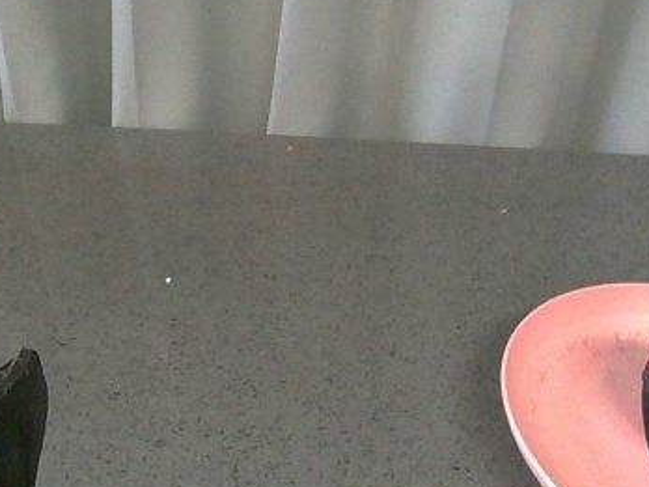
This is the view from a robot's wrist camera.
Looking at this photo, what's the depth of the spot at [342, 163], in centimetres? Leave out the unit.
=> 69.3
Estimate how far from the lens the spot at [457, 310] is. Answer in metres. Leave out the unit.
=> 0.509
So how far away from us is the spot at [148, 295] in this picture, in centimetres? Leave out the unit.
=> 50.8
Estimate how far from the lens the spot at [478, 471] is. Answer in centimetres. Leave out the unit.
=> 39.4
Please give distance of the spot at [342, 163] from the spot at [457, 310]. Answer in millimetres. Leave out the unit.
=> 231
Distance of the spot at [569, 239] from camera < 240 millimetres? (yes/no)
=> no
